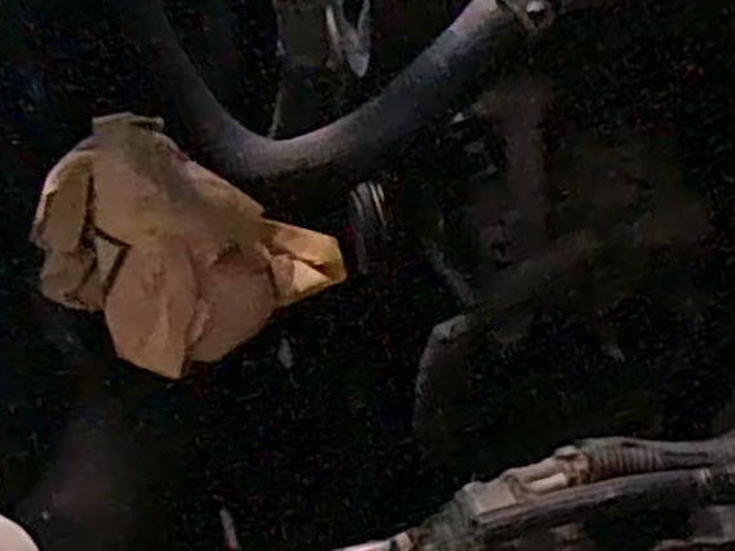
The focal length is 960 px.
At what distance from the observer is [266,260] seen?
0.340 m

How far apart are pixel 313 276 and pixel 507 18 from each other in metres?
0.117

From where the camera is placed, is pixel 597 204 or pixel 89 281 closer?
pixel 89 281

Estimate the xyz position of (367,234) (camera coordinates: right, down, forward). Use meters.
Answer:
(0.000, -0.019, 0.433)

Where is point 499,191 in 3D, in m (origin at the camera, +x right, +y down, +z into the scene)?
(0.060, -0.038, 0.435)

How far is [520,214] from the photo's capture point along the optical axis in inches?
17.23

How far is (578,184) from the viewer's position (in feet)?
1.442

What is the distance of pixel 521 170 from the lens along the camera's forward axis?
0.436m

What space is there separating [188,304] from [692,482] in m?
0.191

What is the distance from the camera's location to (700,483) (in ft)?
1.135

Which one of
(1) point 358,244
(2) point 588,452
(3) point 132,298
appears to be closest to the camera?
(3) point 132,298

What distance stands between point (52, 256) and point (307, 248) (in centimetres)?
9.0

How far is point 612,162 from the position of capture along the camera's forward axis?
438 millimetres

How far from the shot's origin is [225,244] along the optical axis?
32.4cm

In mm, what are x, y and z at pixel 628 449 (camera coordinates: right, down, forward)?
(97, 65, 355)

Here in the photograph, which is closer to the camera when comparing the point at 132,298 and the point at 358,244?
the point at 132,298

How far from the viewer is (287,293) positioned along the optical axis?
0.345 meters

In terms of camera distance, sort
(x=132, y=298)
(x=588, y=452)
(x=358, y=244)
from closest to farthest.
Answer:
(x=132, y=298)
(x=588, y=452)
(x=358, y=244)

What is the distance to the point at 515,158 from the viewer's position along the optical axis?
0.434m

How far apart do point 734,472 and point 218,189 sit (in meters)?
0.214

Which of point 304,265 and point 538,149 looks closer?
point 304,265

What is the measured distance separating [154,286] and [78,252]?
27 mm

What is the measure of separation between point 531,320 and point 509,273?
26 millimetres
